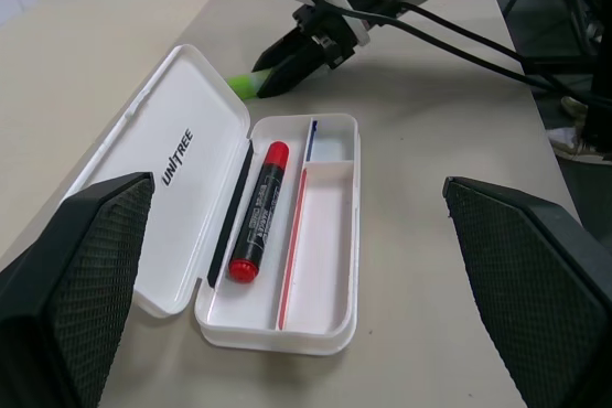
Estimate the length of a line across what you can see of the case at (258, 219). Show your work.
Real size: about 15.8 cm
Endpoints: (98, 149), (358, 263)
Size in the image = sqrt((358 - 98)^2 + (263 - 149)^2) = 284 px
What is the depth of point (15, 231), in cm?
34.7
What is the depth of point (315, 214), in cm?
30.6
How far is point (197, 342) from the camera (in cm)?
24.6
